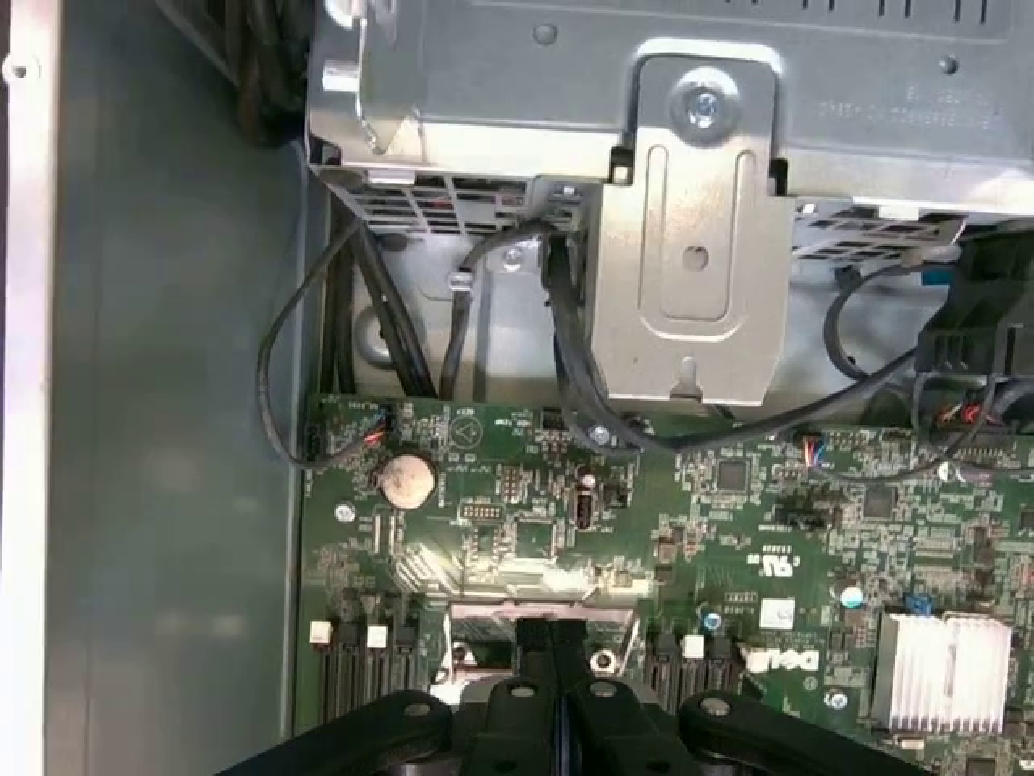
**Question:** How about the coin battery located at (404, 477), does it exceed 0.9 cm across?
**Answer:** Yes.

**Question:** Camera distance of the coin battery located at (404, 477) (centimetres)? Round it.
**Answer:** It's 24 cm away.

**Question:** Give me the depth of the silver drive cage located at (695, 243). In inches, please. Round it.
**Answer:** About 6 in from the camera.

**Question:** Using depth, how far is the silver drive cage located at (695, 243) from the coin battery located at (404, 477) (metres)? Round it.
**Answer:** About 0.13 m.

